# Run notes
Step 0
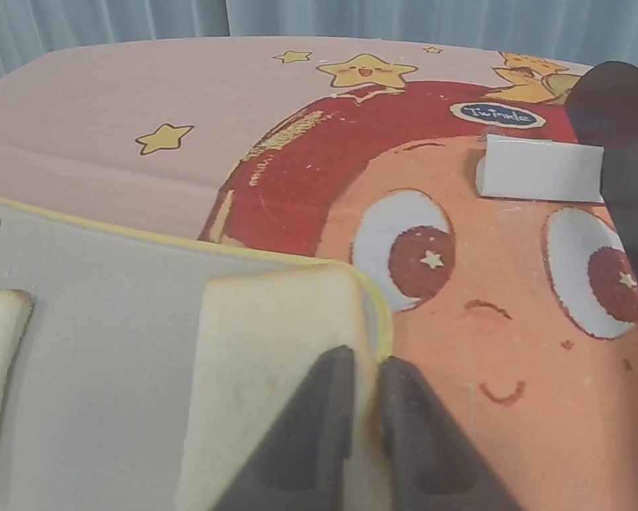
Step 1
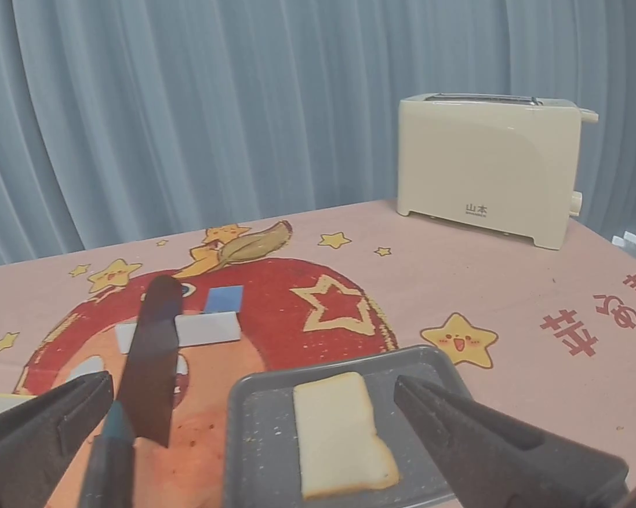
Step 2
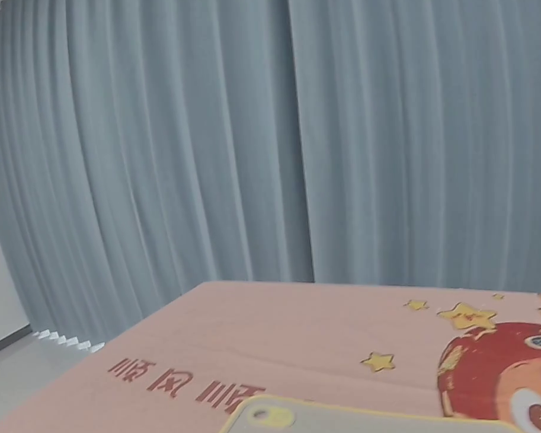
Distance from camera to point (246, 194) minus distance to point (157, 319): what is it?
About 649mm further away.
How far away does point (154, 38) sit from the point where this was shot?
About 1256mm.
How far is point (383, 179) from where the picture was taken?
I'd say 941mm.
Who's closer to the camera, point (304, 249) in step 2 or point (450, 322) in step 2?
That would be point (450, 322) in step 2.
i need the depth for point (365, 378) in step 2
About 269mm from the camera.
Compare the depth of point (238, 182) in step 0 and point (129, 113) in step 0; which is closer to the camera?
I'd say point (238, 182) in step 0.
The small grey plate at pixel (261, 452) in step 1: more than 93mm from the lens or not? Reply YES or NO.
YES
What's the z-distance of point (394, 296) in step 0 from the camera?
Around 121mm.
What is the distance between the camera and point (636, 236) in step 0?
Its depth is about 103mm.
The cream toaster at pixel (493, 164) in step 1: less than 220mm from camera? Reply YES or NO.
NO
